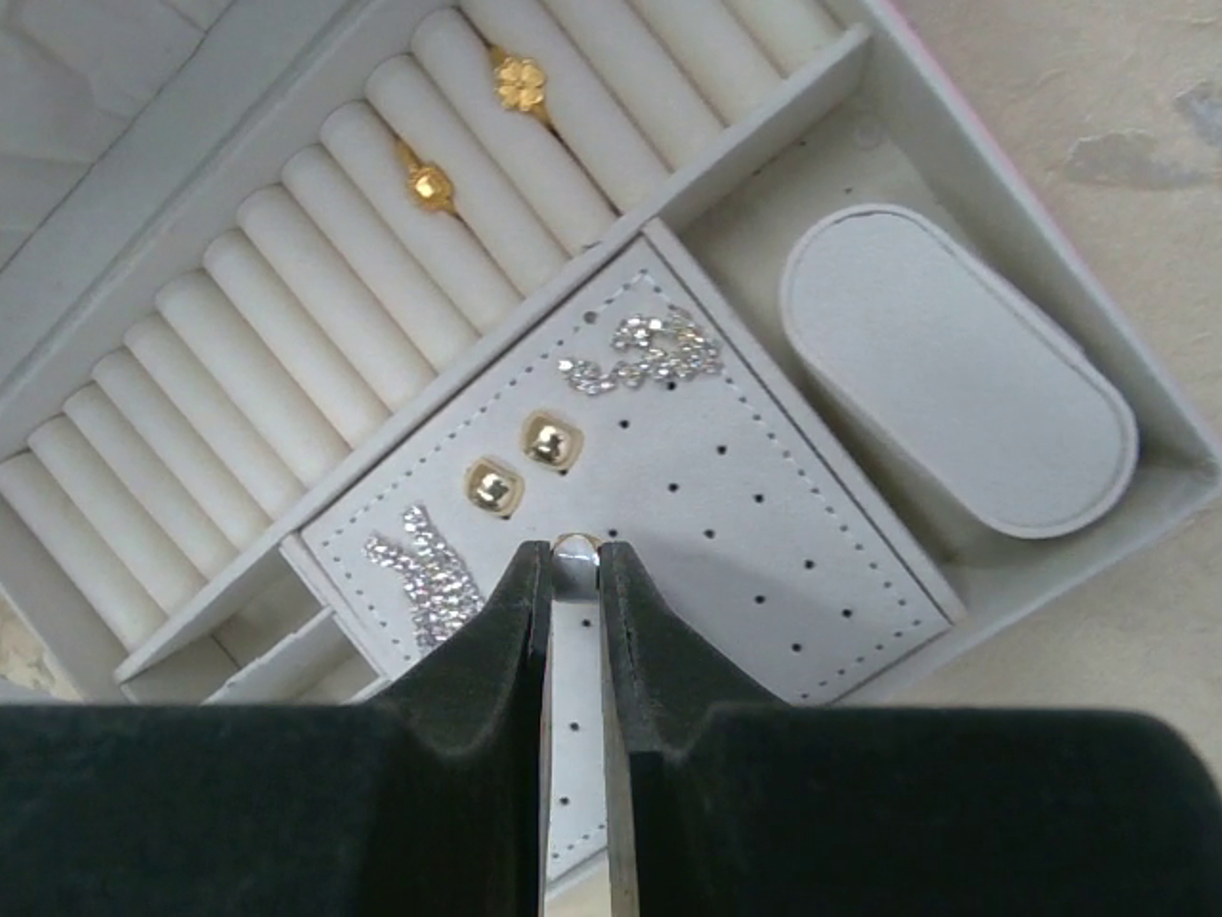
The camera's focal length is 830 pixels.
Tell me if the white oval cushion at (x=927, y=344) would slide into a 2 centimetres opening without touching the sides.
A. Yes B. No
B

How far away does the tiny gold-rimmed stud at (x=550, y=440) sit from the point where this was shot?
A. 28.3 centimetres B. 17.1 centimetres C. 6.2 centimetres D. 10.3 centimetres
B

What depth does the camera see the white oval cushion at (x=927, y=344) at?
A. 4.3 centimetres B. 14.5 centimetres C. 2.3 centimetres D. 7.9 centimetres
B

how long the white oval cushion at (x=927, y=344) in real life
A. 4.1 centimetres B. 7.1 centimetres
B

